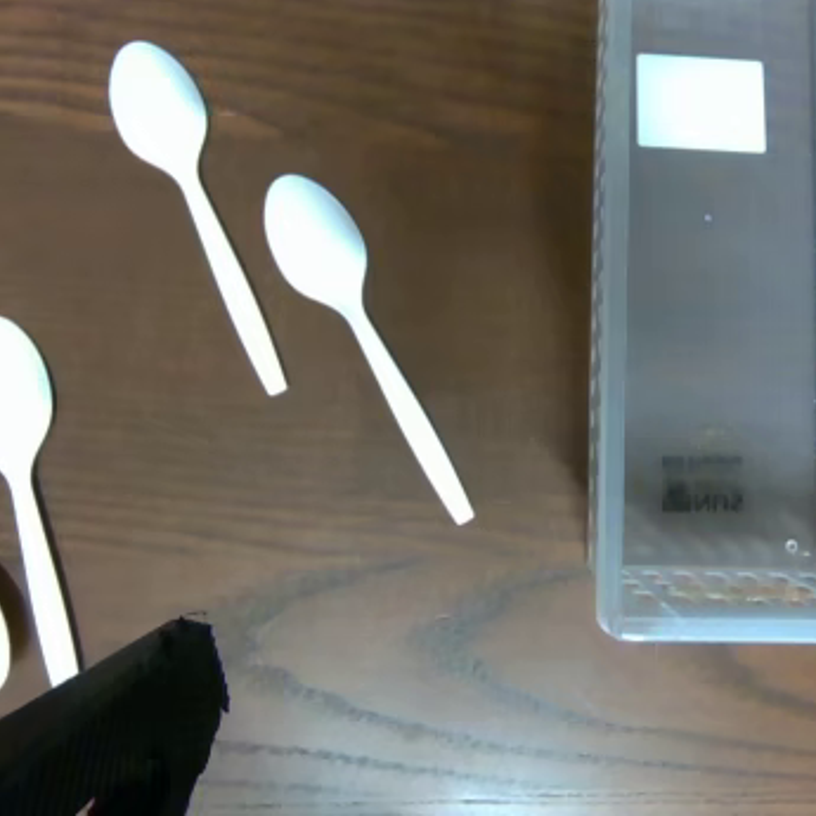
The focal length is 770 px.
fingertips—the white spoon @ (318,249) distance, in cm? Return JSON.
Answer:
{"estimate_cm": 26.7}
